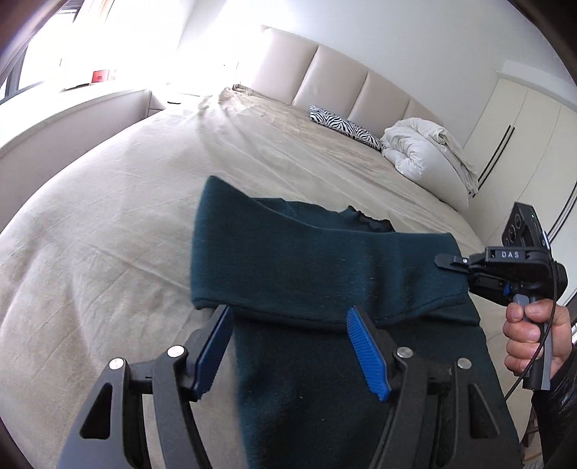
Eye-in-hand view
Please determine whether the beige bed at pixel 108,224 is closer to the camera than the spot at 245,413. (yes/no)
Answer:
No.
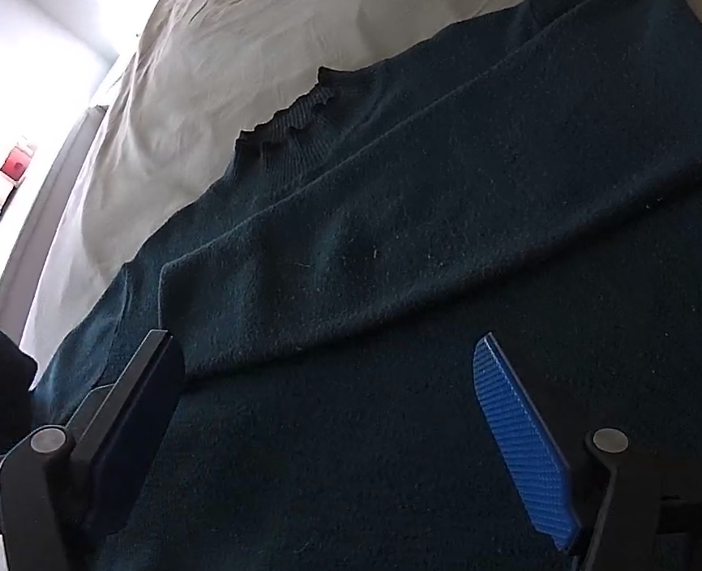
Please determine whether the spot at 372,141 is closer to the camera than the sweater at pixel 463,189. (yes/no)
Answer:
No.
